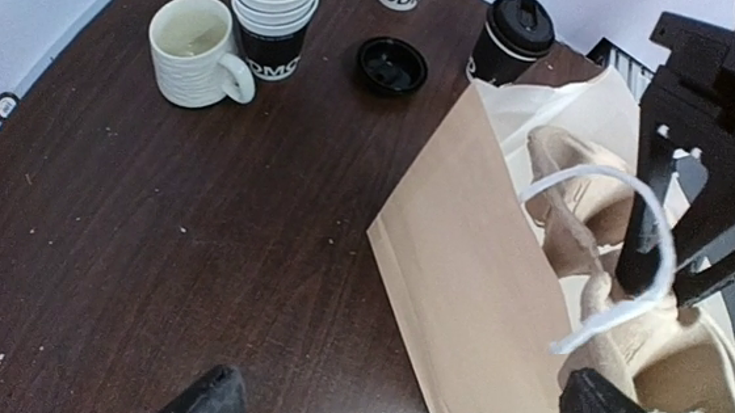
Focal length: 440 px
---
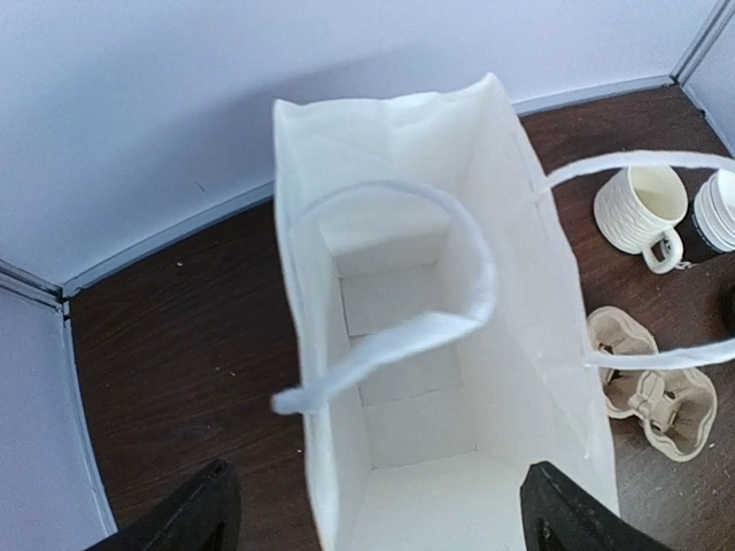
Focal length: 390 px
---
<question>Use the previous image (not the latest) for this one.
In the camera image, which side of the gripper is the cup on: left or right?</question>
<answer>Left</answer>
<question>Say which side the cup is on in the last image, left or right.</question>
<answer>Right</answer>
